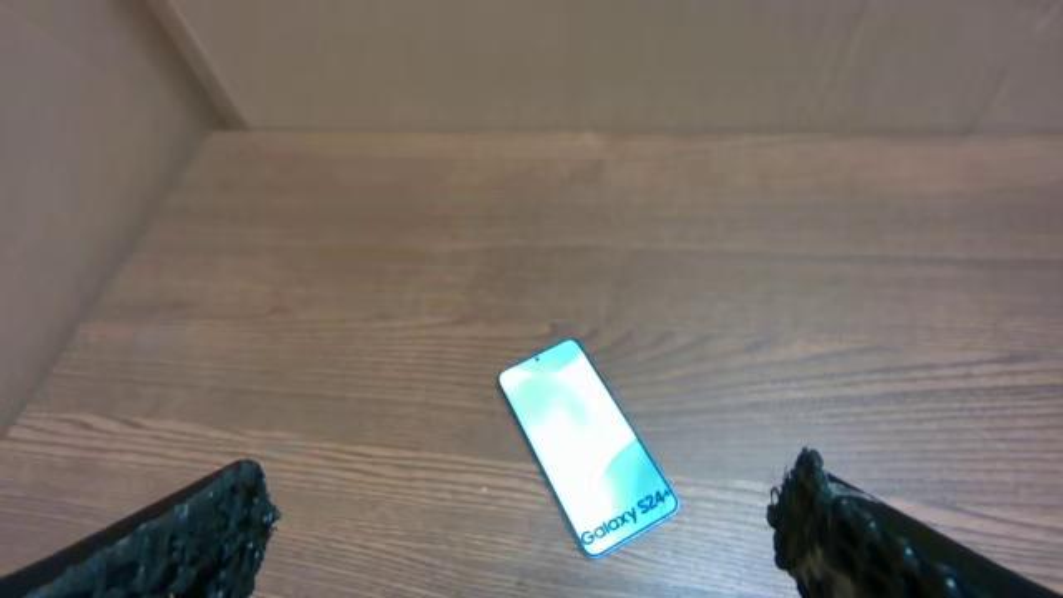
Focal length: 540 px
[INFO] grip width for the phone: 2.9 inches
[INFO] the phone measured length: 6.1 inches
